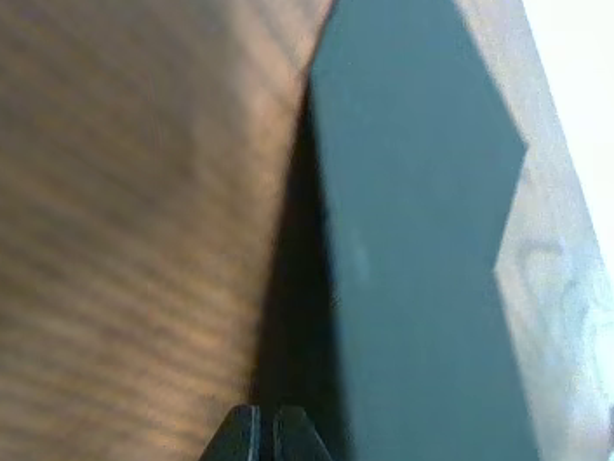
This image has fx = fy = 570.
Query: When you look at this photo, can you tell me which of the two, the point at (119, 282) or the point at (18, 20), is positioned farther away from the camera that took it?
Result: point at (119, 282)
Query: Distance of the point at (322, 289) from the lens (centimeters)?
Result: 19.3
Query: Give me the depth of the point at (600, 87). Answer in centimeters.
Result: 38.7
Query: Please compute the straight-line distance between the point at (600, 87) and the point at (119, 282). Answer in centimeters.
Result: 36.7
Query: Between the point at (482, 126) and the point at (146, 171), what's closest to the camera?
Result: point at (146, 171)
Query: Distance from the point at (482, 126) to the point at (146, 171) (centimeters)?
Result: 20.7
